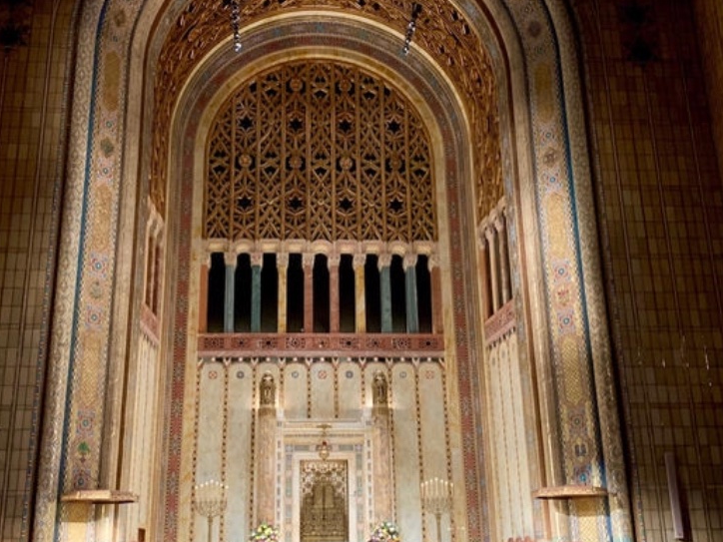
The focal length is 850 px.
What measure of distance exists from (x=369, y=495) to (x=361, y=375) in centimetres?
221

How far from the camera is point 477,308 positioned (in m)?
16.1

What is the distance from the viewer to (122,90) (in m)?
11.7

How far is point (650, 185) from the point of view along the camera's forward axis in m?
11.6

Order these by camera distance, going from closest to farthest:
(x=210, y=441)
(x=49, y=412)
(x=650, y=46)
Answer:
(x=49, y=412), (x=650, y=46), (x=210, y=441)

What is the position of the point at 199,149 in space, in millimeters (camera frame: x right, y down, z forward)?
(-3241, -2434, 16822)

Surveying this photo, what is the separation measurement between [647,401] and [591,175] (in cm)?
312

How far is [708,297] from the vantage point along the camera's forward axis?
11125 millimetres

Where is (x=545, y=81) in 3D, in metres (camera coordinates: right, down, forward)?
(2.67, -2.76, 12.35)

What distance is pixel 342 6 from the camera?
16668 millimetres

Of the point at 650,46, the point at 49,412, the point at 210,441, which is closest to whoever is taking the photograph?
the point at 49,412

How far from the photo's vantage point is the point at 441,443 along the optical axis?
51.6 feet

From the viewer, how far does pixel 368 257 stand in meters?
17.1

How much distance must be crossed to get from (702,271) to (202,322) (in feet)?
29.8

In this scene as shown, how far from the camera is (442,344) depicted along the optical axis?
1636 centimetres

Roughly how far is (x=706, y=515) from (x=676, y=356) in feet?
6.36

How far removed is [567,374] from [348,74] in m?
9.11

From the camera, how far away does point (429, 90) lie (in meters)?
17.4

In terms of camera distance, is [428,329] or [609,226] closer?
[609,226]

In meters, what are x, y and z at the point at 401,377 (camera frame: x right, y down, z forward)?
(0.77, 2.03, 16.11)

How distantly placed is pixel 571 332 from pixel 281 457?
21.3 feet

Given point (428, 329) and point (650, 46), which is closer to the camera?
point (650, 46)

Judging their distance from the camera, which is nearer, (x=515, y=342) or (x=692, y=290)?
(x=692, y=290)
